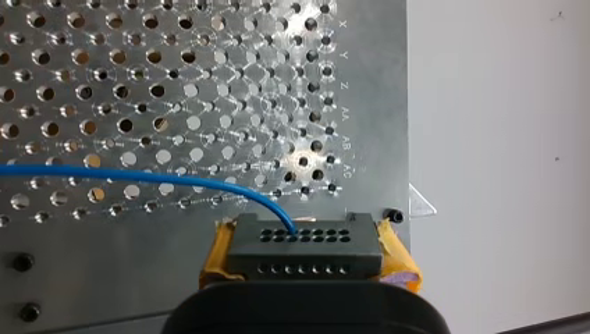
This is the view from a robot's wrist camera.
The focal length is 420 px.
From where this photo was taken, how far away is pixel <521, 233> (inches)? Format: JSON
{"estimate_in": 15.1}
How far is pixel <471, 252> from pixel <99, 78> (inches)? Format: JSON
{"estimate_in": 12.6}
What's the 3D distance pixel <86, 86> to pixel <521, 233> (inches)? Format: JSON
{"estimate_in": 14.6}
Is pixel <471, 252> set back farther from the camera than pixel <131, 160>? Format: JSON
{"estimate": true}
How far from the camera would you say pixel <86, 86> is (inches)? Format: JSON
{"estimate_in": 9.6}
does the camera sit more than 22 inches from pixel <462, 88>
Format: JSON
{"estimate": false}
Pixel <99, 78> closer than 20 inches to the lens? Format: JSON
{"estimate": true}
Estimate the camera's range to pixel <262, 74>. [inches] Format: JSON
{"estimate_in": 10.7}
